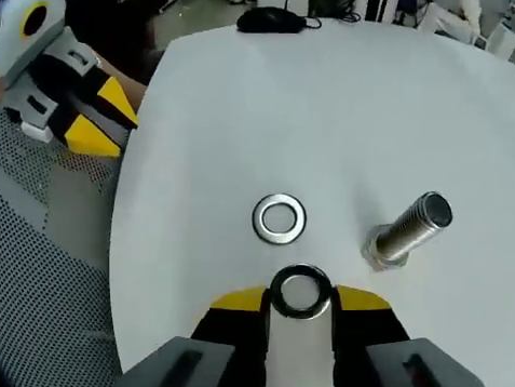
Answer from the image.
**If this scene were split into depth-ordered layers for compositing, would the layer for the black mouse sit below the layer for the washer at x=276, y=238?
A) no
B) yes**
B)

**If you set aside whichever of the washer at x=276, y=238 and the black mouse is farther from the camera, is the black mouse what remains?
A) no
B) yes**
A)

